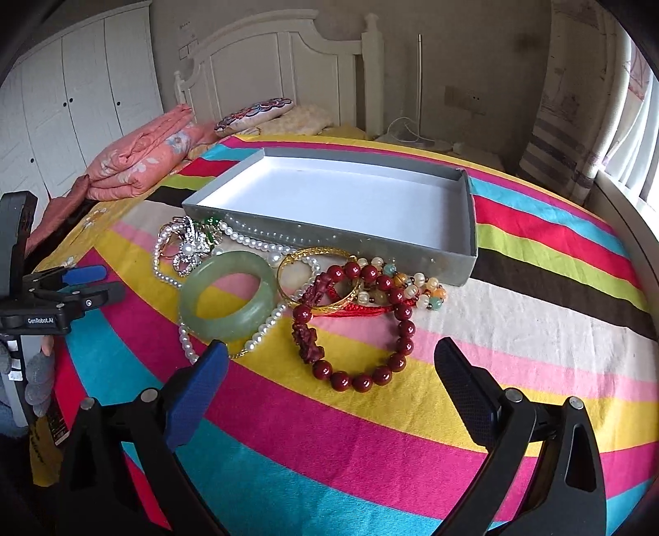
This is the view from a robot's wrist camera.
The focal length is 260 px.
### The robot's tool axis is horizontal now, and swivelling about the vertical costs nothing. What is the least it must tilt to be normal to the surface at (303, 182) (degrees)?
90 deg.

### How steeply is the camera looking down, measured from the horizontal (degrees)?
45 deg.

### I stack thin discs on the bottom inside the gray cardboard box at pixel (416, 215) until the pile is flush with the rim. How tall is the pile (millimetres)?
29 mm.

